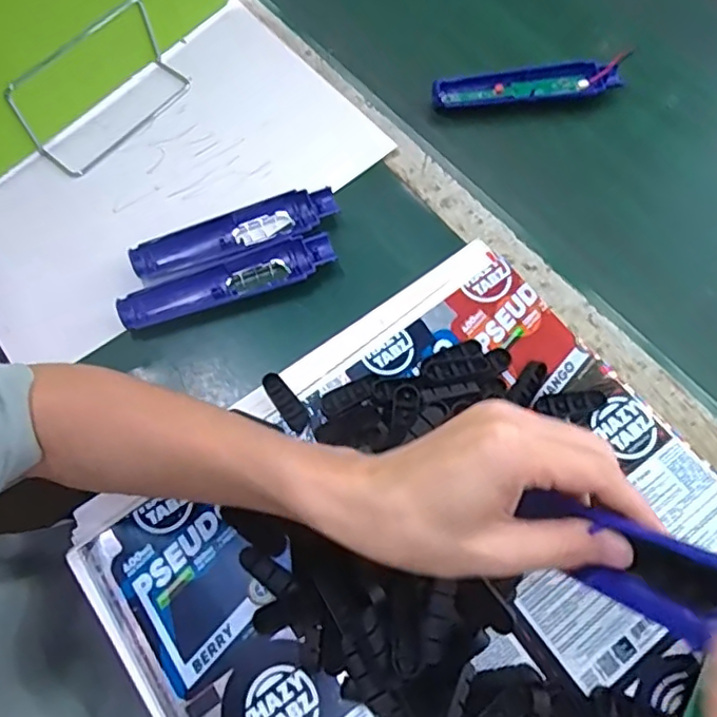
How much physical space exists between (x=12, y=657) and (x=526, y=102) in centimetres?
59.2

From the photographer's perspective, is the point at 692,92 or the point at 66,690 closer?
the point at 66,690

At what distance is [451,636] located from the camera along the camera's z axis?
0.37 meters

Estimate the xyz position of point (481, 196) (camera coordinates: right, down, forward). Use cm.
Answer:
(10.8, -14.5, 54.3)

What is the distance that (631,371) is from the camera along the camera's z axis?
1.544 ft

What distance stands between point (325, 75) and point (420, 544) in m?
0.48

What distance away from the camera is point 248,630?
1.289ft

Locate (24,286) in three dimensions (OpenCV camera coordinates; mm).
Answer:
(-281, -61, 496)

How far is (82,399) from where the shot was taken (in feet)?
1.12

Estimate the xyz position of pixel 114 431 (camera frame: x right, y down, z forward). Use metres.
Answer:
(-0.136, 0.040, 0.337)

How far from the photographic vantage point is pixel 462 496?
0.892 feet

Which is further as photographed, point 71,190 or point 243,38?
point 243,38

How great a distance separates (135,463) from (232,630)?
127 millimetres

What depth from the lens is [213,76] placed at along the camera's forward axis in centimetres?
56.9

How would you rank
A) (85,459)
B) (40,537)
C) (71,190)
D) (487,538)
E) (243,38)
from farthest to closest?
(243,38)
(71,190)
(40,537)
(85,459)
(487,538)

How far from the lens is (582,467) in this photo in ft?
0.89

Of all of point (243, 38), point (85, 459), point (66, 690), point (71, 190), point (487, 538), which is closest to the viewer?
point (487, 538)

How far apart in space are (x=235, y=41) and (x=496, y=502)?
0.52 m

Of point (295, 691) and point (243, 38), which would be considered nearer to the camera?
point (295, 691)

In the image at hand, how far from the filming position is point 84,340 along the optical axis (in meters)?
0.50

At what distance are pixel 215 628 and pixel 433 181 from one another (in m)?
0.39

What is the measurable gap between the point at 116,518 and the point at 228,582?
3.41 inches

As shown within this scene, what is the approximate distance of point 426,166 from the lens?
542 millimetres
